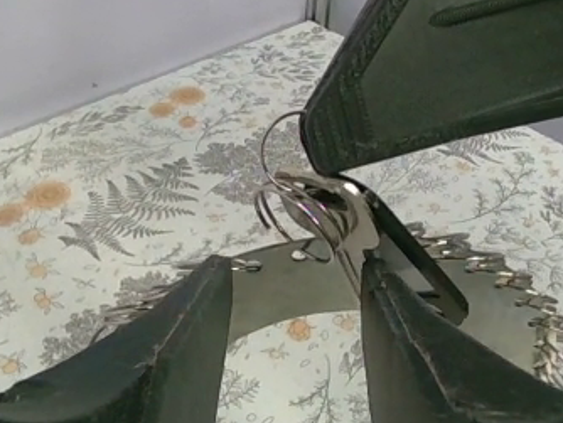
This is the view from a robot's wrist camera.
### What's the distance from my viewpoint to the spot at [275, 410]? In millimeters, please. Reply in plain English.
From the viewpoint of this photo, the spot at [275, 410] is 458 mm away.

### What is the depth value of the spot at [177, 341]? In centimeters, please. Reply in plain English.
Seen from the camera, the spot at [177, 341] lies at a depth of 9.7 cm.

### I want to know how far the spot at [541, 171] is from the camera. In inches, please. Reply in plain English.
Seen from the camera, the spot at [541, 171] lies at a depth of 26.7 in.

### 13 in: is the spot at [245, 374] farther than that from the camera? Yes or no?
Yes

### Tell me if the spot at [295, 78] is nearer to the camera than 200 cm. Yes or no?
Yes

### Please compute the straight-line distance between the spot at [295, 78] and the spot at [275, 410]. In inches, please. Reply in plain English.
Between the spot at [295, 78] and the spot at [275, 410], the distance is 18.0 in.

